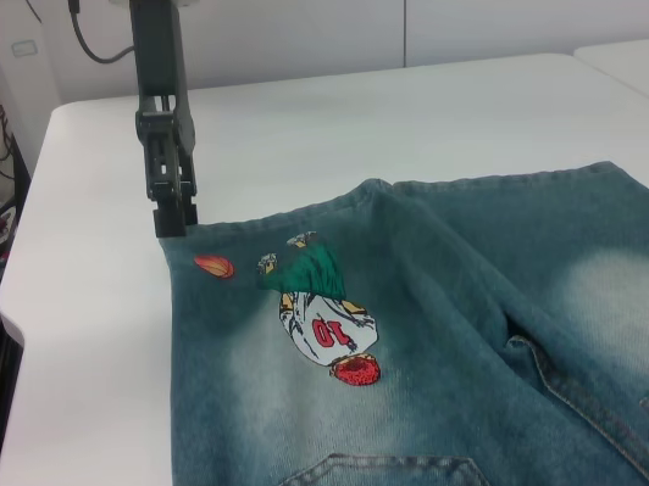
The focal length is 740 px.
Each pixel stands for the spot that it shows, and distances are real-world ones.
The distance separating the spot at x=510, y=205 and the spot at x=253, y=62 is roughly 397 millimeters.
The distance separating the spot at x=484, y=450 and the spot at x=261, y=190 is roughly 312 millimeters.
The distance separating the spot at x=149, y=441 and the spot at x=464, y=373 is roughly 157 millimeters.
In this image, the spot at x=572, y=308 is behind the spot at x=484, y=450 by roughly 90 millimeters.
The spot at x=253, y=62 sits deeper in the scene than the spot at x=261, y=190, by 235 millimeters.
